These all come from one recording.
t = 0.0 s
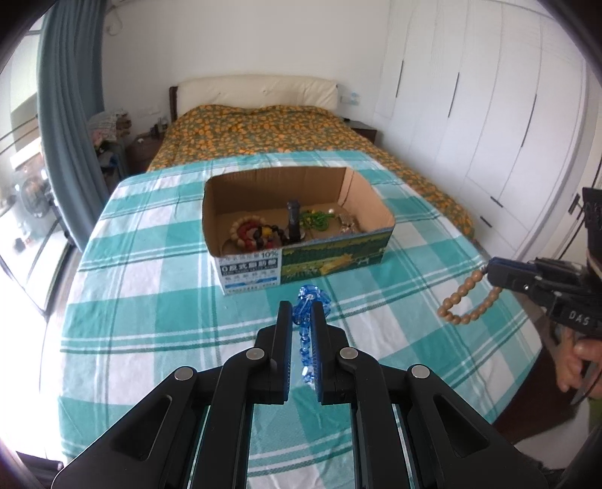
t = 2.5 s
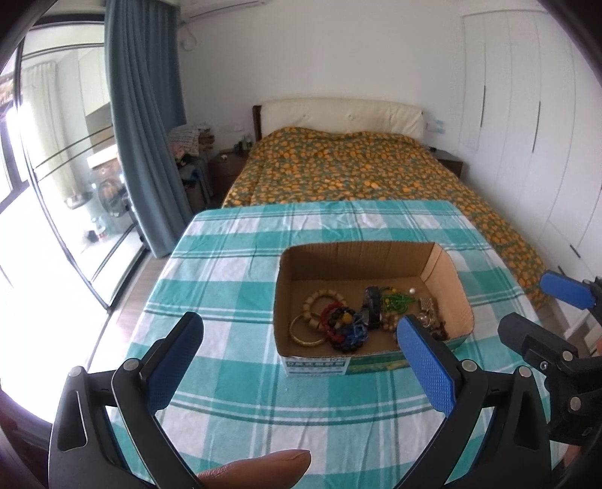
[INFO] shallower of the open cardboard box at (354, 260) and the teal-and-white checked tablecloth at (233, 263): open cardboard box
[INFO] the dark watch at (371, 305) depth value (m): 0.339
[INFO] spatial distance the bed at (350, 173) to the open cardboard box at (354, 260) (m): 1.336
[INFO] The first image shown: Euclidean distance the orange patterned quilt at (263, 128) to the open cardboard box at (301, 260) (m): 1.843
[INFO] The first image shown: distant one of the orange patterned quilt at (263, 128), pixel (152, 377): orange patterned quilt at (263, 128)
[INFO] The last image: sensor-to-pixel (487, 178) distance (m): 1.761
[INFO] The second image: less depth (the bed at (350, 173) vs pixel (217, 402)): pixel (217, 402)
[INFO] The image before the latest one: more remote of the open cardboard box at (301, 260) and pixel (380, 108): pixel (380, 108)
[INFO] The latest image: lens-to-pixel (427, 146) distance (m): 2.210
